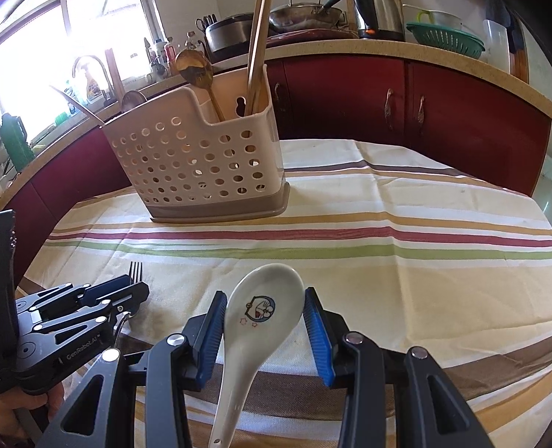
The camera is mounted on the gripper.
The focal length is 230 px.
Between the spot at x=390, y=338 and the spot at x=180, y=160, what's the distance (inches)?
I'd say 8.9 in.
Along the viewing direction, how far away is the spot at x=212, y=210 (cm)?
Maybe 23.5 cm.
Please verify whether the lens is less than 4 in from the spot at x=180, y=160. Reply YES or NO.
NO
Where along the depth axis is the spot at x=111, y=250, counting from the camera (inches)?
Somewhere near 9.5 in.
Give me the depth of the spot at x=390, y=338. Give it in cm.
12.1 cm.
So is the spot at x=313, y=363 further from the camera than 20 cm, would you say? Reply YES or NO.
NO
